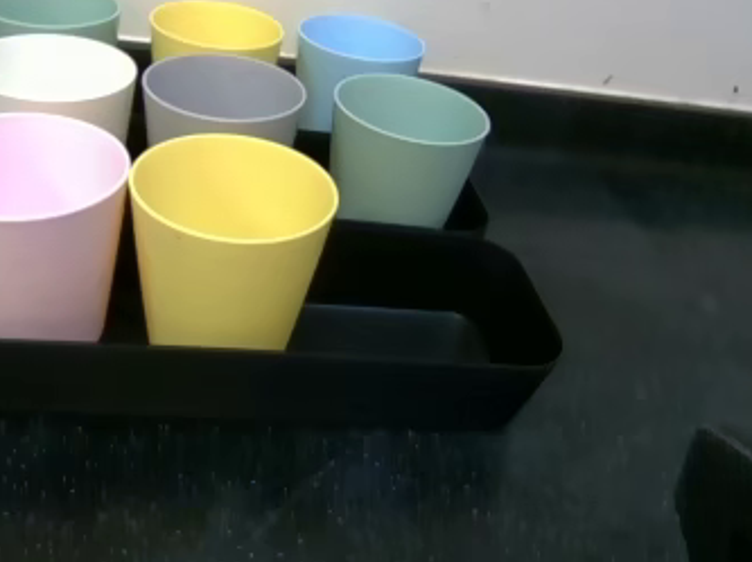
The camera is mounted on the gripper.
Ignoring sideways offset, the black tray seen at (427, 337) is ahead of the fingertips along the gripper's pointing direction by 21.0 cm.
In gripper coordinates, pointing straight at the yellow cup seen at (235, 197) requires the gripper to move down.
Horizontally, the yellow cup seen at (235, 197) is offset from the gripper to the left.
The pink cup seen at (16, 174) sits 22.1 cm from the gripper's fingertips.
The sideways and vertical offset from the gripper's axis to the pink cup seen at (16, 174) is 11.9 cm left and 3.3 cm down.
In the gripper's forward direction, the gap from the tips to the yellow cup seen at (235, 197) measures 19.8 cm.
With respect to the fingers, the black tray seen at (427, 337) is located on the right.
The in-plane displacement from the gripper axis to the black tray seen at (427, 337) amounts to 4.8 cm right and 11.9 cm down.
